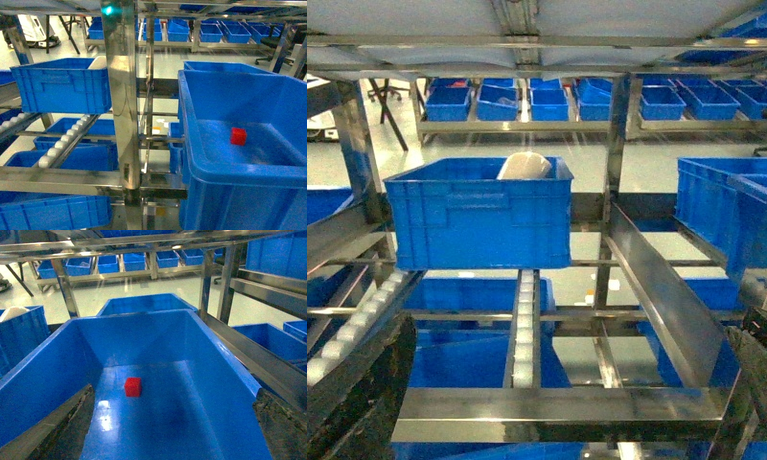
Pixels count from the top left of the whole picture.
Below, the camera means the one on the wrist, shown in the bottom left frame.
[INFO] the red block @ (133, 387) horizontal offset from tool tip: 3 inches left
[INFO] remaining end effector advance to the red block @ (133, 387): 11 inches
